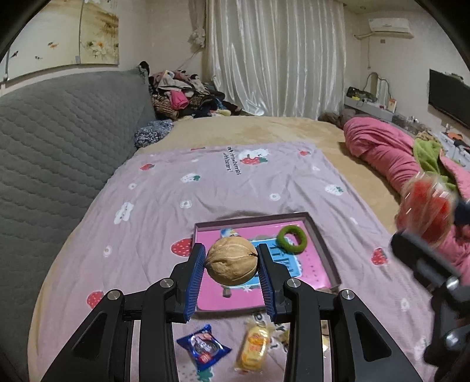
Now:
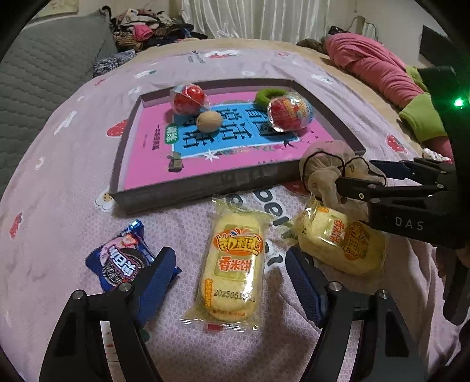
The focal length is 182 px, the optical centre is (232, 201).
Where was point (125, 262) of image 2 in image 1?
[206, 345]
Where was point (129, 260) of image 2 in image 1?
[208, 344]
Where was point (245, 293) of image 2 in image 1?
[258, 359]
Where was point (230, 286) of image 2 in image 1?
[253, 356]
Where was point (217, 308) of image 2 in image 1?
[247, 364]
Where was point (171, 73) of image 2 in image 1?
[213, 187]
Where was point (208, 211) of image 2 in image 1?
[244, 321]
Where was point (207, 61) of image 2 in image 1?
[242, 170]
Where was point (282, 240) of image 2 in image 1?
[279, 337]
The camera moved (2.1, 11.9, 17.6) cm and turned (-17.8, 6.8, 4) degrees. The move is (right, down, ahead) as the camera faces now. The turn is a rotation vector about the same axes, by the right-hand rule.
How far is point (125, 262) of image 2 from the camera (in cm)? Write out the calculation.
Match in image 1: (206, 345)
Lens distortion: too large to triangulate
Depth by eye ≈ 11.7 cm
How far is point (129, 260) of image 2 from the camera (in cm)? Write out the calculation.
Match in image 1: (208, 344)
Lens distortion: too large to triangulate
Depth by eye ≈ 11.8 cm
